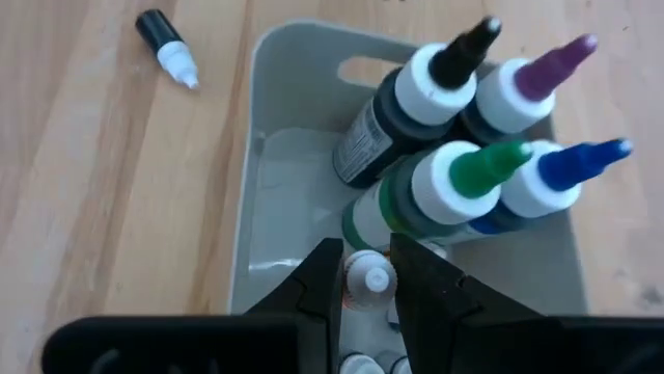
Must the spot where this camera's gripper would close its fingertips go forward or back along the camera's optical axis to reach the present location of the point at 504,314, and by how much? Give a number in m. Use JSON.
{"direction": "back", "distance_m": 0.050}

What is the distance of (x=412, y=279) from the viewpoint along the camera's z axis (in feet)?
0.269

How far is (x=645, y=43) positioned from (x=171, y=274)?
46.2 centimetres

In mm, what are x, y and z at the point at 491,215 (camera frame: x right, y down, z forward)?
(63, 12, 136)

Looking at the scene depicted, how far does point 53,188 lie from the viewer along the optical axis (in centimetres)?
16.6

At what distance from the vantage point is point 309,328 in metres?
0.045

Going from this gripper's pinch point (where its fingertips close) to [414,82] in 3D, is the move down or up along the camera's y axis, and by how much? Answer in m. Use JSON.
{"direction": "up", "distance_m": 0.055}

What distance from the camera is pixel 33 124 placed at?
0.172 m

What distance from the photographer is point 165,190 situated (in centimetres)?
17.9

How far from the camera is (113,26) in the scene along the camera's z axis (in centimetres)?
19.8

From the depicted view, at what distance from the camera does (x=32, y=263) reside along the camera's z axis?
155 millimetres

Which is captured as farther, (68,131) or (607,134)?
(607,134)

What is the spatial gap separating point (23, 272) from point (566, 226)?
0.239 meters

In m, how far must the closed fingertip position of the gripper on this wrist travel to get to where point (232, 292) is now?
0.055

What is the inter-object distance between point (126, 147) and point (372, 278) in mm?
158

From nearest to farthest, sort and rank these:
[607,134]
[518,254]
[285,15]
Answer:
[518,254] < [285,15] < [607,134]

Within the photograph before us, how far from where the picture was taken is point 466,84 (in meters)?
0.121

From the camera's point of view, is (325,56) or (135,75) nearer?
(325,56)

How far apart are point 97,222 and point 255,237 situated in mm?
78

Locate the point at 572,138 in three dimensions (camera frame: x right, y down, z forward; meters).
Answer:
(0.191, -0.038, 0.270)

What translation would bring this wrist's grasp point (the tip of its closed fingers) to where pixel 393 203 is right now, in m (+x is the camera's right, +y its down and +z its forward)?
(0.012, -0.012, 0.021)

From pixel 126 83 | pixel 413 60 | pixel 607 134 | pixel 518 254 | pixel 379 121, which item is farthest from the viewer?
pixel 607 134

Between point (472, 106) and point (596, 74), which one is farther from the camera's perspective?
point (596, 74)

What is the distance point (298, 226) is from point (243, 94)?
3.49 inches

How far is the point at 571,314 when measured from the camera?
13.6 centimetres

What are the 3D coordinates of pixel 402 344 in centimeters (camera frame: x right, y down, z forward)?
(3.7, 8.7, 18.6)

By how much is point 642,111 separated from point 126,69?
41.2cm
